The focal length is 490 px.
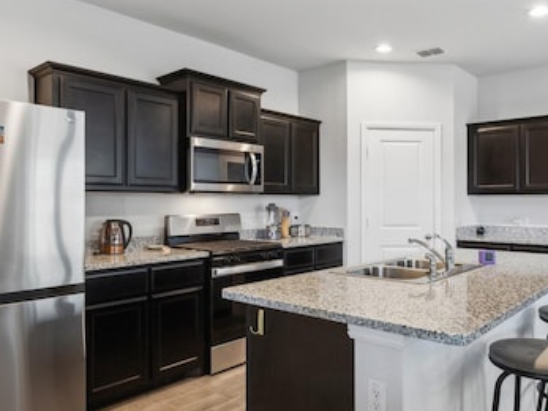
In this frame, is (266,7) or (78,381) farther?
(266,7)

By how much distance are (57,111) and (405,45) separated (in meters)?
3.01

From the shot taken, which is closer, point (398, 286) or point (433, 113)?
point (398, 286)

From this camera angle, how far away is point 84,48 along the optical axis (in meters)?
3.70

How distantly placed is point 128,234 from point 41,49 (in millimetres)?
1393

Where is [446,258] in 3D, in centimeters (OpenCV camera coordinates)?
(95, 29, 260)

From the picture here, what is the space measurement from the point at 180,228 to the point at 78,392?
1632 mm

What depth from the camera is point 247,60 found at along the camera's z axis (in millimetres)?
4886

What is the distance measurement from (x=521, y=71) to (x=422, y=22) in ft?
6.61

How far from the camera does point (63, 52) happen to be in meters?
3.60

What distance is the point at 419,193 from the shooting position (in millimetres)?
4967

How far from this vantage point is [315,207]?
17.3 ft

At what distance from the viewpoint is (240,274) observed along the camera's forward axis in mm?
3866

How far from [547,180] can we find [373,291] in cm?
357

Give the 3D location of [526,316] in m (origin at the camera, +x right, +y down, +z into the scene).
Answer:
(1.42, 0.63, 2.62)

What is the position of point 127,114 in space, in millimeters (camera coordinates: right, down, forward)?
(-1016, -643, 3581)

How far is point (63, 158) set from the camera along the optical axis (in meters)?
2.70

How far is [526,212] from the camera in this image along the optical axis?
5.05 m

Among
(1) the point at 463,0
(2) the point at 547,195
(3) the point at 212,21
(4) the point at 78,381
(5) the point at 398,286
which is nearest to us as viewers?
(5) the point at 398,286

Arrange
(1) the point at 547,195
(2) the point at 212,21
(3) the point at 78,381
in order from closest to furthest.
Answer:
(3) the point at 78,381, (2) the point at 212,21, (1) the point at 547,195

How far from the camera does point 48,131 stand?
2647 millimetres

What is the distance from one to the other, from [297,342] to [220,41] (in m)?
3.27

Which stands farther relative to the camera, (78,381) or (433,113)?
(433,113)
